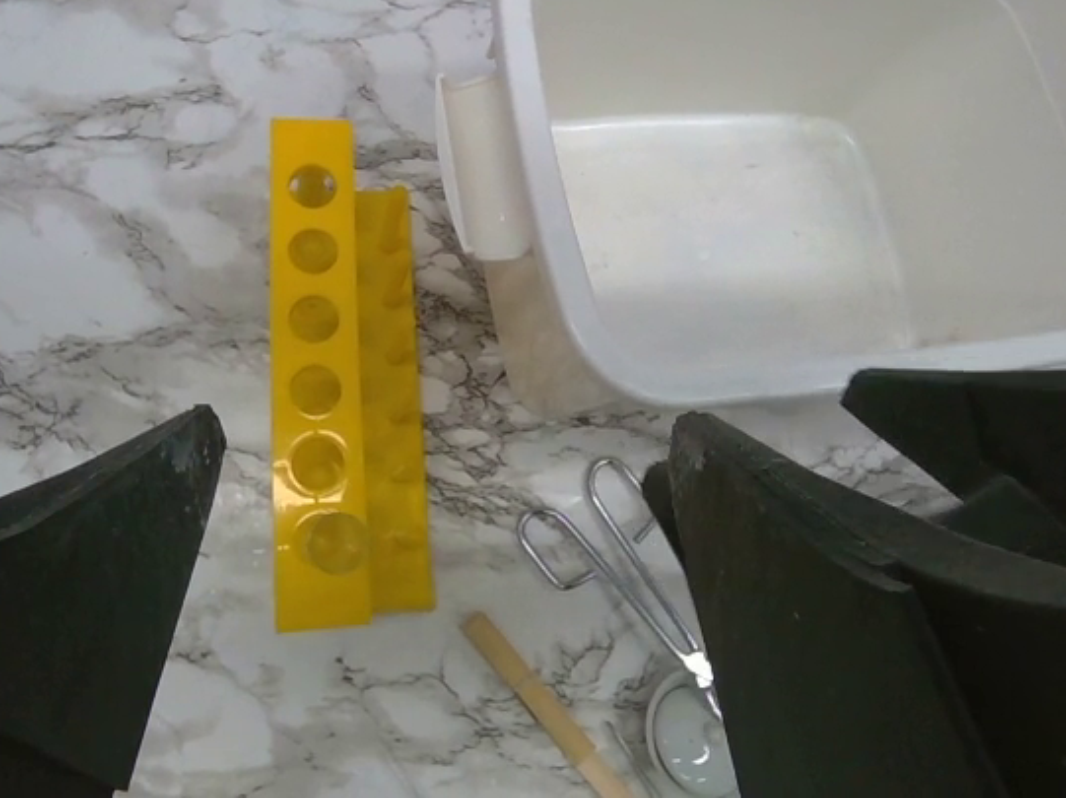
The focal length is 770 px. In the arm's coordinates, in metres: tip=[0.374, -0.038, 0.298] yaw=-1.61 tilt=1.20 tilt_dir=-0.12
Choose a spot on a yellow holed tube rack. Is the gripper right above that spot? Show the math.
Yellow holed tube rack: at (349, 477)
Going straight down, the gripper lands at: (370, 514)
Offset right in the image ~ -0.010 m
Offset up in the image ~ 0.015 m
Image right, in the arm's axes = (cos(yaw), sin(yaw)) = (cos(-1.61), sin(-1.61)) = (-0.039, -0.999)
Image up, in the arm's axes = (-sin(yaw), cos(yaw)) = (0.999, -0.039)
Move = offset right * image right + offset up * image up = -0.010 * (-0.039, -0.999) + 0.015 * (0.999, -0.039) = (0.015, 0.009) m
Goal = tip + move = (0.374, -0.038) + (0.015, 0.009) = (0.389, -0.029) m
Distance to move = sqrt(0.015**2 + 0.009**2) = 0.017 m
Lined up (within 0.02 m)? 0.017 < 0.02, so yes
